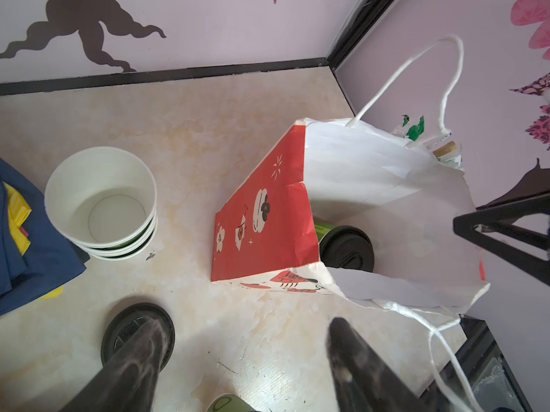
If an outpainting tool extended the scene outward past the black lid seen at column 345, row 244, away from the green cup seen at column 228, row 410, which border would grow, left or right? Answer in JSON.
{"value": "right"}

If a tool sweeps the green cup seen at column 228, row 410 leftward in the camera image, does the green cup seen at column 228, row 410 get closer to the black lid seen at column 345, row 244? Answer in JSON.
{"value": "no"}

